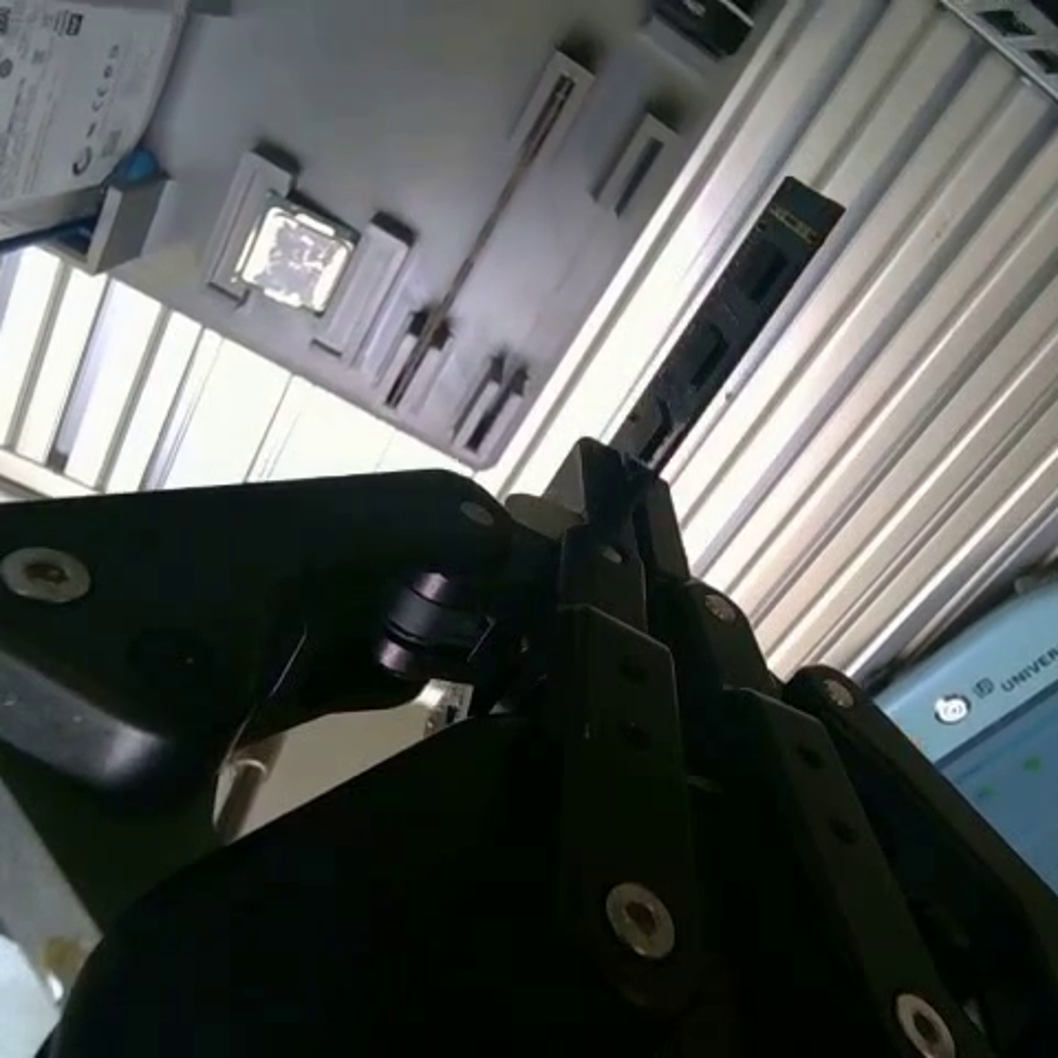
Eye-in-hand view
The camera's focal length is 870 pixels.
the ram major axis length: 51 mm
